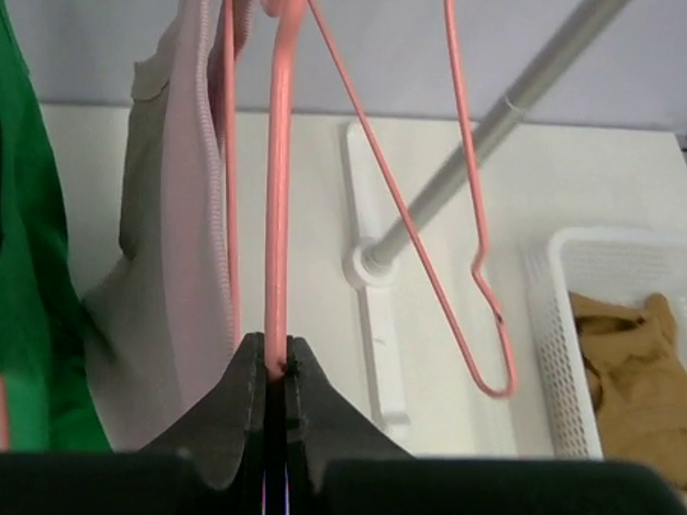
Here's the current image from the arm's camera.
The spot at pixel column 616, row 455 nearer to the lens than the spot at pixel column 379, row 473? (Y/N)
N.
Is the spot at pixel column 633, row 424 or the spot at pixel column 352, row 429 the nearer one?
The spot at pixel column 352, row 429.
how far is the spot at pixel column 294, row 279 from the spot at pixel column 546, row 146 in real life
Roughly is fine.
0.43 meters.
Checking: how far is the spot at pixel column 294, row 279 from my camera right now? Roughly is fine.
0.65 meters.
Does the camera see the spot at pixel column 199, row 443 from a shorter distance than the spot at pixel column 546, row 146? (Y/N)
Y.
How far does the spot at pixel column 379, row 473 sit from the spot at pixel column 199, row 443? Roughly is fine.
0.05 meters.
